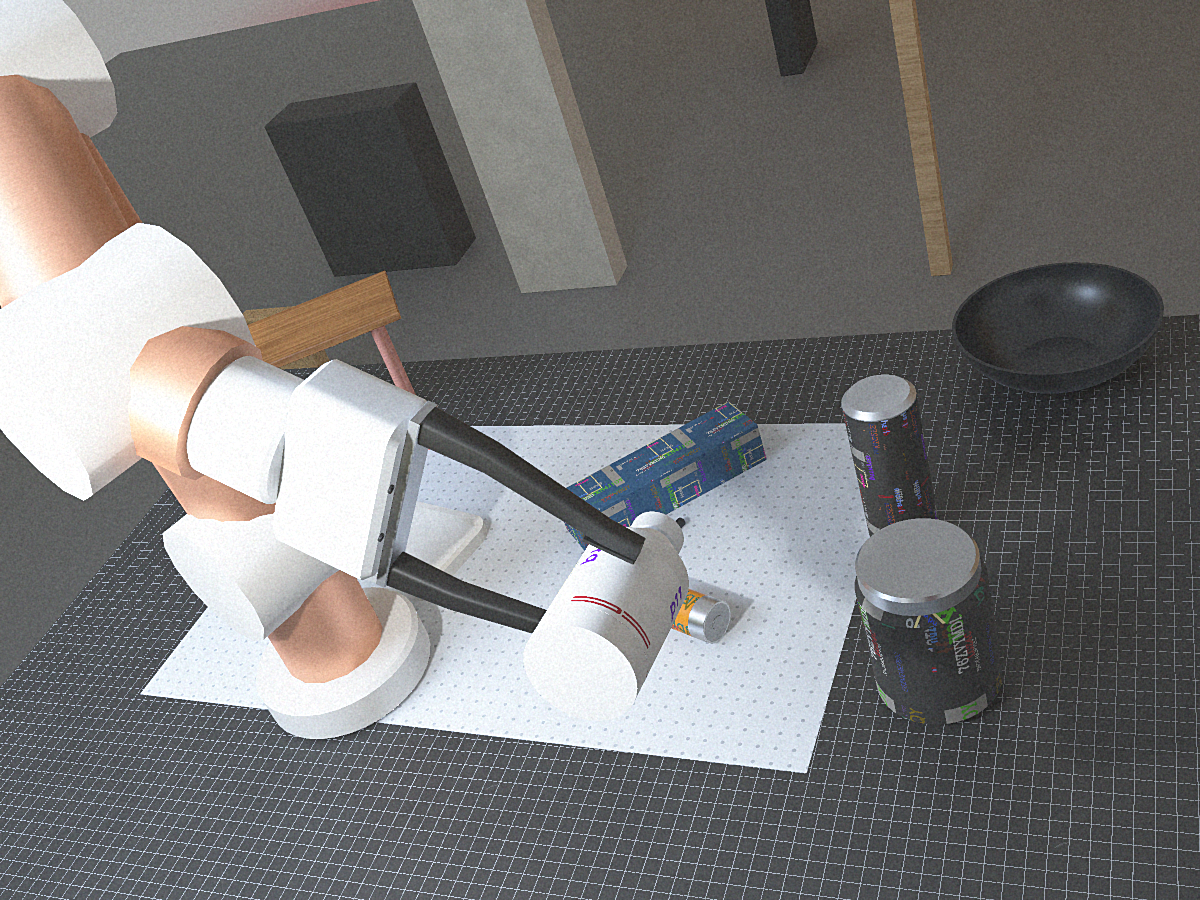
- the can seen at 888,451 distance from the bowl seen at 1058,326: 32 cm
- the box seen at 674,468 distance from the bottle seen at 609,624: 47 cm
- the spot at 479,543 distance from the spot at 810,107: 279 cm
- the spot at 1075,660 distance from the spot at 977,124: 266 cm
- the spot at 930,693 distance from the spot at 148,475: 256 cm
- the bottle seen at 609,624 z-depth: 59 cm
